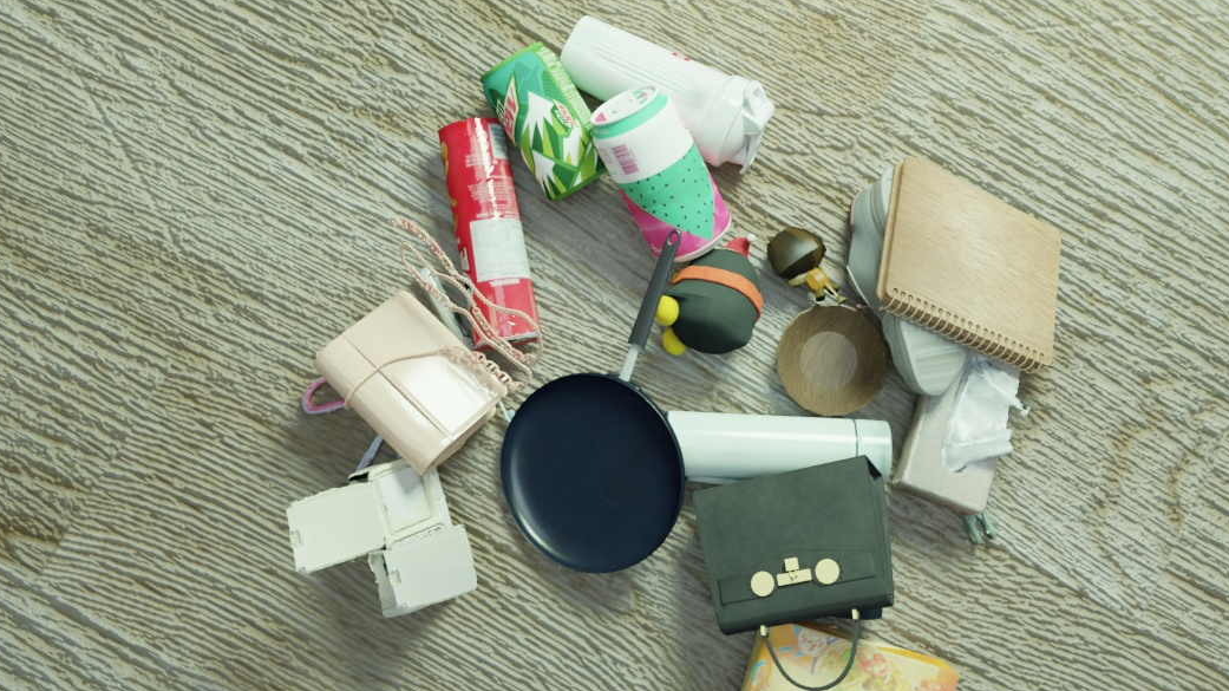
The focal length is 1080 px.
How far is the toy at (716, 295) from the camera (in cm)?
110.3
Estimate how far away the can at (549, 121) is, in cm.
109.9
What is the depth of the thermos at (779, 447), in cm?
109.9
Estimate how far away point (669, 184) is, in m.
1.033
